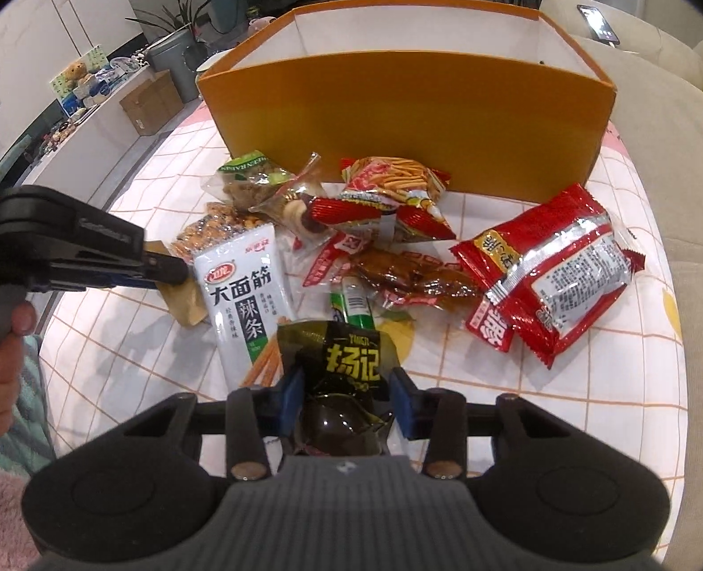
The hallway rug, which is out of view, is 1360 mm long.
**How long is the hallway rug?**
1360 mm

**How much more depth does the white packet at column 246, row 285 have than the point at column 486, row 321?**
45 mm.

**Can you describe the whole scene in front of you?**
Several packaged snacks are spread over a white checked tablecloth, with an open orange-brown box behind them. My dark gripper is at the bottom, around a dark package, and another black gripper-like tool near a person's hand reaches in from the left. A pale sofa with a phone on it is at the right, and a plant and some clutter are in the background on the left.

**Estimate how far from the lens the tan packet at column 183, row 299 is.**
211 mm.

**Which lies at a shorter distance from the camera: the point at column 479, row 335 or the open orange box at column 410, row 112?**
The point at column 479, row 335.

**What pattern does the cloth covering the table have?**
A grid of thin orange-brown lines

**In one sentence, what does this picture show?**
It shows a gripper at a dark snack package on a table scattered with other wrapped snacks in front of an open orange-brown box.

